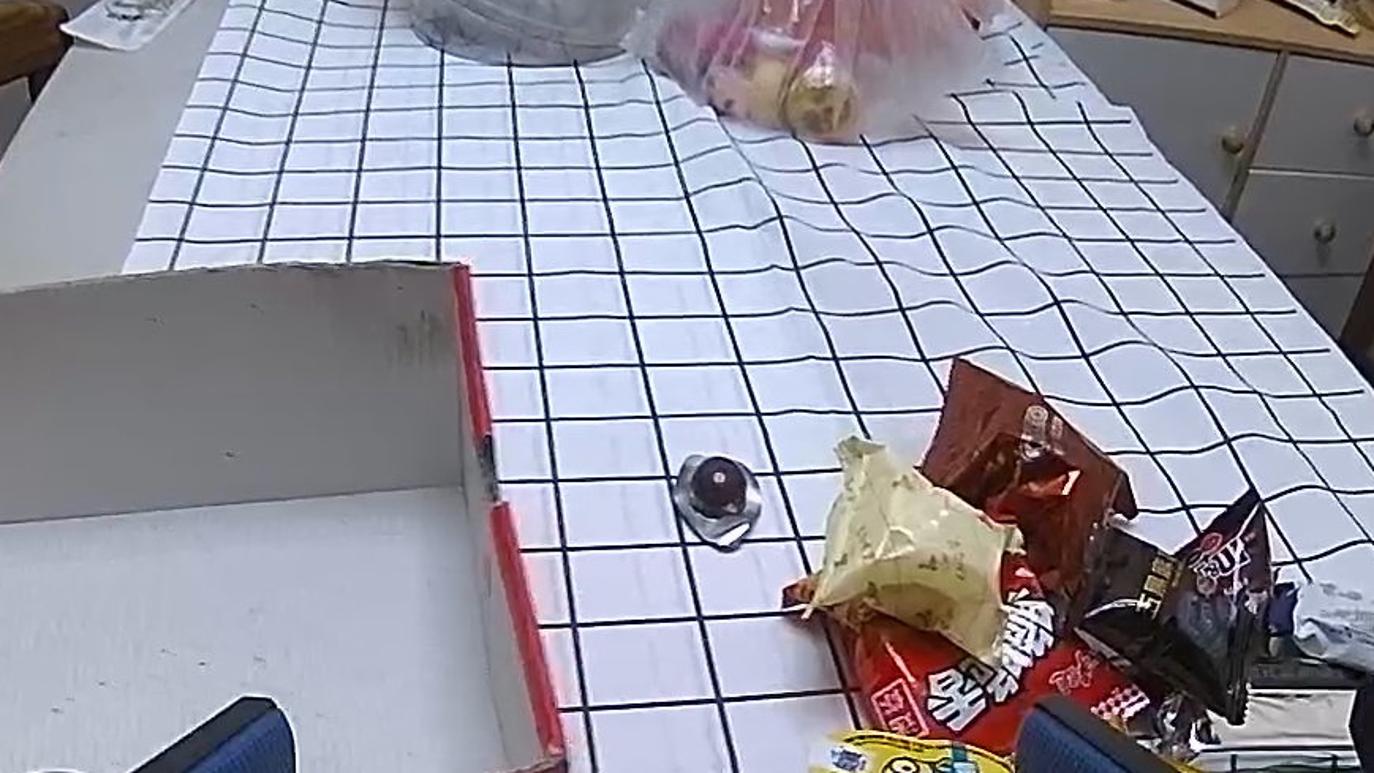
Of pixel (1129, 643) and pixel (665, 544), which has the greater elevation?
pixel (1129, 643)

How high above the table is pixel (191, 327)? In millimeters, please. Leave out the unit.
87

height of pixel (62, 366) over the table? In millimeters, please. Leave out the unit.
76

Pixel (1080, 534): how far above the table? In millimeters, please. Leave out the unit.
33

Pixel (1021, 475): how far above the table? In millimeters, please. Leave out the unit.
43

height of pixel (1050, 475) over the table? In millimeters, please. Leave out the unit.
46

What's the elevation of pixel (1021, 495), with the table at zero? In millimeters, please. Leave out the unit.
35

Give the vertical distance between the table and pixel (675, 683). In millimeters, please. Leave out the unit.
0

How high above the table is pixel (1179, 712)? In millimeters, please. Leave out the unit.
15

